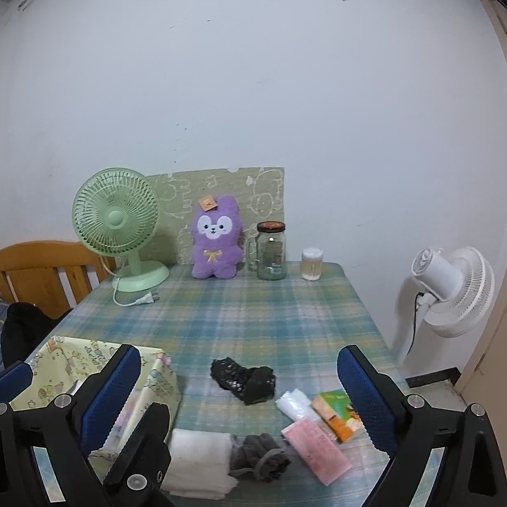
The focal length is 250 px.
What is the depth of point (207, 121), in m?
0.59
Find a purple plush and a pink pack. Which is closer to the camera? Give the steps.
Purple plush: at (216, 230), depth ≈ 64.1 cm
Pink pack: at (316, 449), depth ≈ 23.1 cm
Comparison: 23.1 < 64.1
Answer: pink pack
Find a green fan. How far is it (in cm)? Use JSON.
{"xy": [116, 206], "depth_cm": 50.0}
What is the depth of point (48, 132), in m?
0.59
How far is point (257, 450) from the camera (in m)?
0.23
